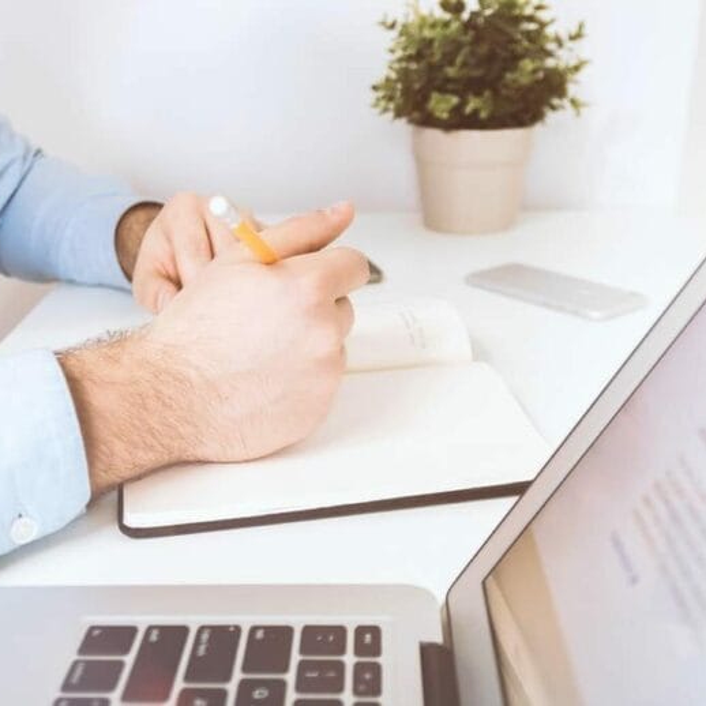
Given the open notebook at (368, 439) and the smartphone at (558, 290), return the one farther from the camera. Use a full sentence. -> Of the open notebook at (368, 439) and the smartphone at (558, 290), the one with the larger depth is the smartphone.
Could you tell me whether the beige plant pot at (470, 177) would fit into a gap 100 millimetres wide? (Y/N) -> Y
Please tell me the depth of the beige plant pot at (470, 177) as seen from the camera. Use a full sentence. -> Relative to the camera, the beige plant pot at (470, 177) sits at a depth of 916 millimetres.
